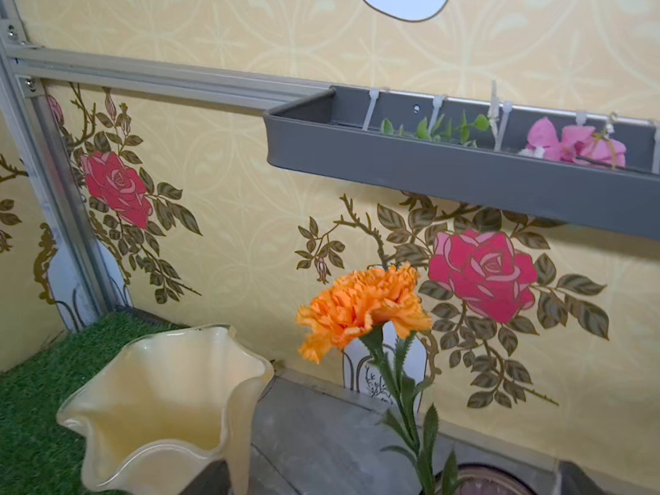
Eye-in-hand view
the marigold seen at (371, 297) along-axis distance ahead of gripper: 5in
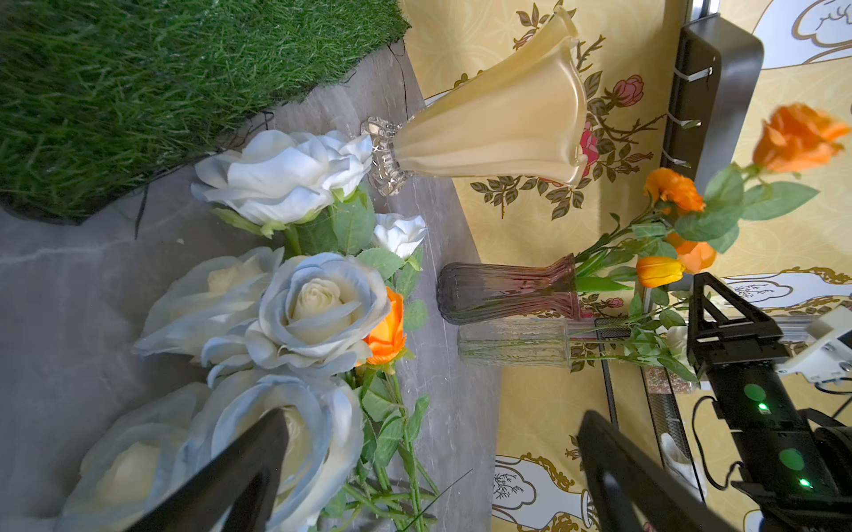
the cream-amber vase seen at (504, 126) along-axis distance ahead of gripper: 9in
